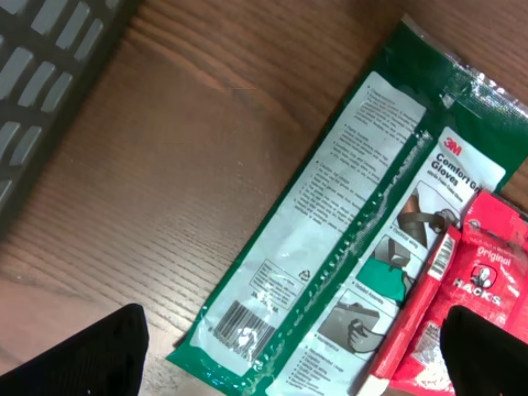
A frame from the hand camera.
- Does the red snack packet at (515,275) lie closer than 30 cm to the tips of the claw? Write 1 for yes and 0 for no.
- 1
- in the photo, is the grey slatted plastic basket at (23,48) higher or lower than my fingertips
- higher
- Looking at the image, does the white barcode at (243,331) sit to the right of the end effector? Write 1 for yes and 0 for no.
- 0
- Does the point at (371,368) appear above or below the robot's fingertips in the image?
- below
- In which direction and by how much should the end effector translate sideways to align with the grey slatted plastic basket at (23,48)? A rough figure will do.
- 12 cm left
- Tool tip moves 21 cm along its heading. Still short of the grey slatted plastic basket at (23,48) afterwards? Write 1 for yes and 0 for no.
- 0
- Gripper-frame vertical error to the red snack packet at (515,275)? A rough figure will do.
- 9 cm down
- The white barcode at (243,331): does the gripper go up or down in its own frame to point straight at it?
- down
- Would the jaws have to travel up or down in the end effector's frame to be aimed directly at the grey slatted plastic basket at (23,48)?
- up
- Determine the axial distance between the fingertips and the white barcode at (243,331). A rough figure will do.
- 12 cm
